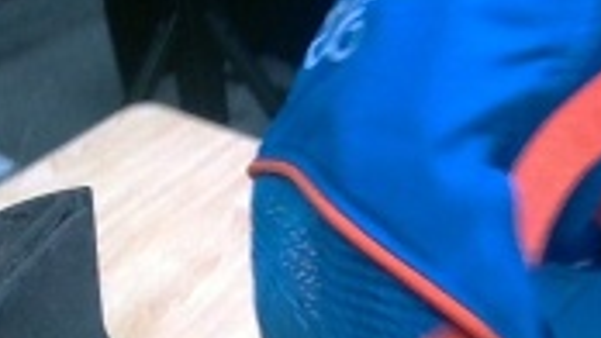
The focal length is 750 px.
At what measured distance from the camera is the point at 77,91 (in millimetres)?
1931

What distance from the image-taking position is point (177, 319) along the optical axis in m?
0.456

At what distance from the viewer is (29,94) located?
1926 millimetres

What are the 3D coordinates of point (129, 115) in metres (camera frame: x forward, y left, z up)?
(0.656, 0.147, 0.045)

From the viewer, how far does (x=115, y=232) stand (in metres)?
0.524

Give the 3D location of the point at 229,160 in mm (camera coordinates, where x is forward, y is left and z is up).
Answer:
(596, 55, 6)

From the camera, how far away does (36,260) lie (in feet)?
0.271

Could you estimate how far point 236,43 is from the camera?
1592 mm

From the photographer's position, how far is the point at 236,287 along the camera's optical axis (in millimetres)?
475

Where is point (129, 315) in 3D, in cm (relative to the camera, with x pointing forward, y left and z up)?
(45.9, 10.5, -9.1)

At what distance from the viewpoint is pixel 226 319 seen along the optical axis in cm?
45.4

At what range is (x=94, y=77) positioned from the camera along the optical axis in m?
2.000
